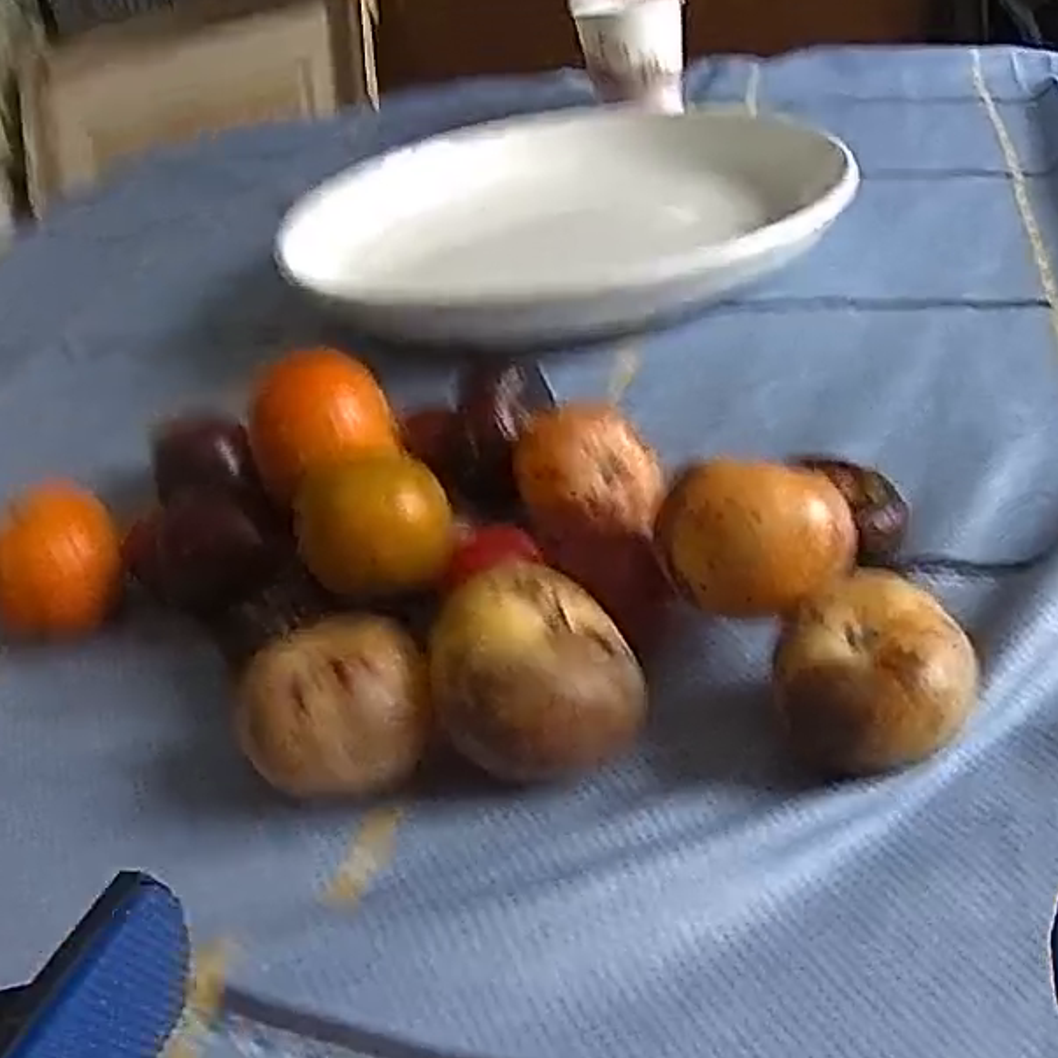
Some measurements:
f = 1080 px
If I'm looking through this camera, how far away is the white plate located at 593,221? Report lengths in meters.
0.502
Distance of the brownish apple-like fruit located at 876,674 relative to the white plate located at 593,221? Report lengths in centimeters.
35.4
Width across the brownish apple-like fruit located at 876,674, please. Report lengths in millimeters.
42
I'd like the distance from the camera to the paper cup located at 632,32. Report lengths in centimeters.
62.0
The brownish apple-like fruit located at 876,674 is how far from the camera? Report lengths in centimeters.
20.9
